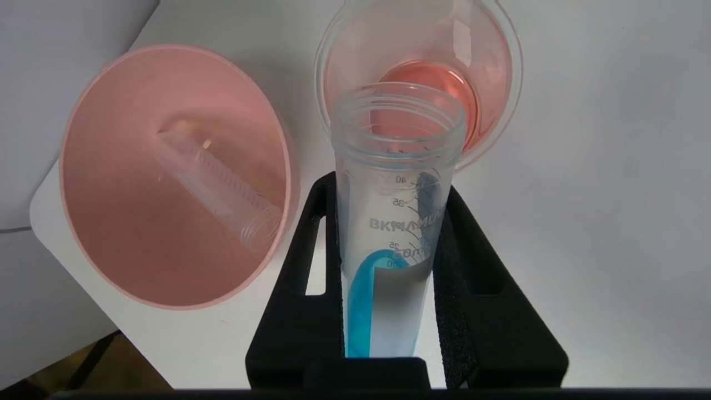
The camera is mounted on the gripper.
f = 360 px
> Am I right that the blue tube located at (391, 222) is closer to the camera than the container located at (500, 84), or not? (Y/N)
Y
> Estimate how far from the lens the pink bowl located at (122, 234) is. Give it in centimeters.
23.4 centimeters
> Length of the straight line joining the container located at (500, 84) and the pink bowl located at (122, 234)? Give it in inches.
10.5 inches
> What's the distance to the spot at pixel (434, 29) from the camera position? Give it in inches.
9.4 inches
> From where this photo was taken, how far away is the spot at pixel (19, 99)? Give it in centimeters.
24.9 centimeters
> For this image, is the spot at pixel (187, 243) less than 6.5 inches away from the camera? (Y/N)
N
